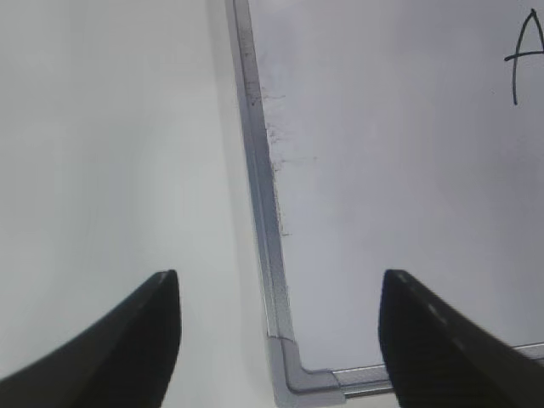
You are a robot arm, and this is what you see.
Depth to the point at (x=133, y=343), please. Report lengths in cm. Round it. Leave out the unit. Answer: 9
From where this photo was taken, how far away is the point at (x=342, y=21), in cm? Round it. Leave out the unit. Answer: 31
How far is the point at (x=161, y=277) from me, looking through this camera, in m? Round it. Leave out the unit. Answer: 0.11
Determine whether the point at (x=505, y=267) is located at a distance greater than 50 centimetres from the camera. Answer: no
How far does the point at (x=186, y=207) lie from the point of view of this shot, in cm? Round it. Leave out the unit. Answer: 30
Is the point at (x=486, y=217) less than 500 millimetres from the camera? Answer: yes
